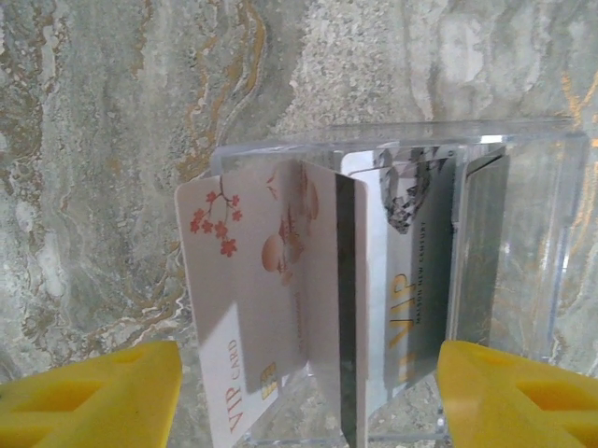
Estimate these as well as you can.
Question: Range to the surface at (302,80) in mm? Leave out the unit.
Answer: 149

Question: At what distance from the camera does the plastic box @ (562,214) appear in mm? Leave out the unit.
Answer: 145

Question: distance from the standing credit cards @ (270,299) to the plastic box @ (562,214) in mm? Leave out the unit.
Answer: 120

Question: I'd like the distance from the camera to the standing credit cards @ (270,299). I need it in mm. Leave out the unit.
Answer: 117

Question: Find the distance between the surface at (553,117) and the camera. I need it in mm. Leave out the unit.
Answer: 135

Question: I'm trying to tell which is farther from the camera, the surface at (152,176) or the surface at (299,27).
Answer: surface at (152,176)

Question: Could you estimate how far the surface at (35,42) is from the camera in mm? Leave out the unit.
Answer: 165

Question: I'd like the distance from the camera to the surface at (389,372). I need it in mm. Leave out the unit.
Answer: 123

